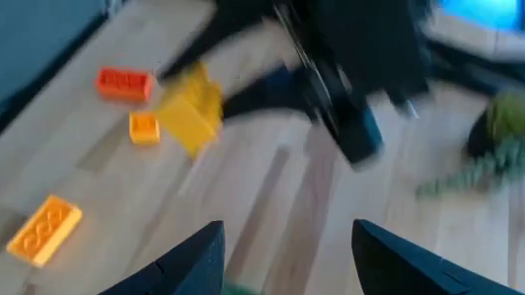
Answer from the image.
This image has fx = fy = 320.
- Which of the yellow-orange block located at (43, 232) or the red-orange block located at (122, 84) does not have the other one to its left, from the camera's view?
A) the yellow-orange block
B) the red-orange block
- A
- If the photo were rotated 180 degrees, which side of the yellow block located at (188, 113) would the yellow-orange block located at (43, 232) be on, left or right?
A) right
B) left
- A
- If the camera's view of one object were obstructed by the other after lining them up, which would be getting obstructed, the yellow-orange block located at (43, 232) or the yellow block located at (188, 113)?
A) the yellow block
B) the yellow-orange block
- B
- In a right-to-left scan of the image, is the red-orange block located at (122, 84) met after or before the midpoint?
A) before
B) after
- B
